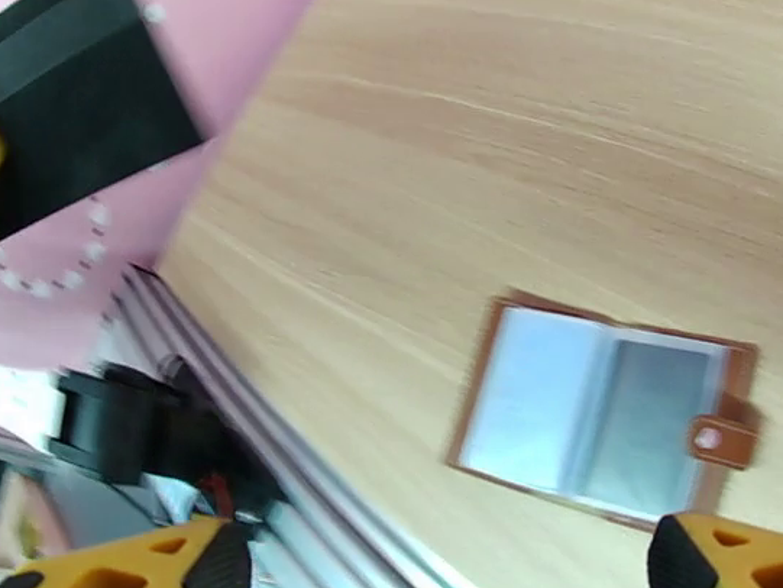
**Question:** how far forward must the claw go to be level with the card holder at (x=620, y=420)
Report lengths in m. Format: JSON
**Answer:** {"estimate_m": 0.167}

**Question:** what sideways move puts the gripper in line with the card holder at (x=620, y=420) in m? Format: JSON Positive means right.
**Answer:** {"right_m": 0.088}

